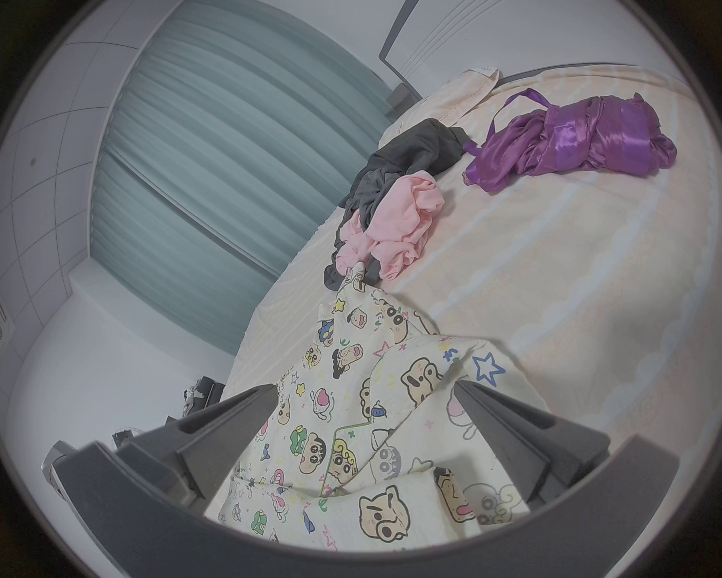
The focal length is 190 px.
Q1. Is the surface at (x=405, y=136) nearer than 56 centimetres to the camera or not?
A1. Yes.

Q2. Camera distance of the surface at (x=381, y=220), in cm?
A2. 29.0 centimetres.

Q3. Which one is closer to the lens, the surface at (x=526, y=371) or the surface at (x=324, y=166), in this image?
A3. The surface at (x=526, y=371).

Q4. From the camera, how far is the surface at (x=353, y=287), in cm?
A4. 31.1 centimetres.

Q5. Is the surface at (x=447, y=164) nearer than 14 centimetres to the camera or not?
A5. No.

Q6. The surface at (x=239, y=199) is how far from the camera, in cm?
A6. 131.1 centimetres.

